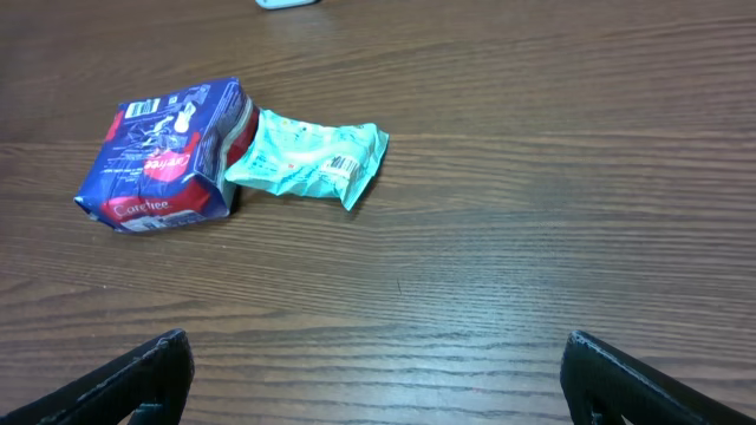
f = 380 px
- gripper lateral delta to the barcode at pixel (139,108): left by 9 inches
